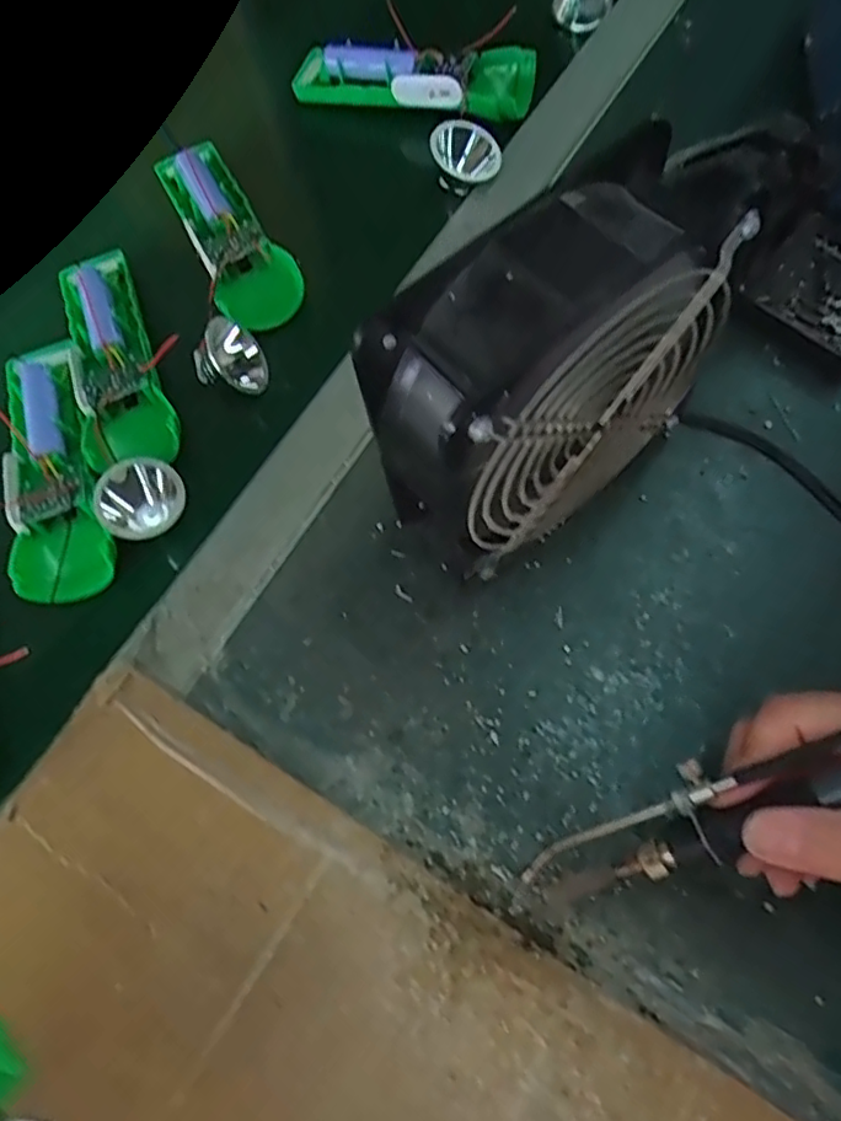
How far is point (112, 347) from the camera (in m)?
0.394
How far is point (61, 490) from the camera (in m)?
0.373
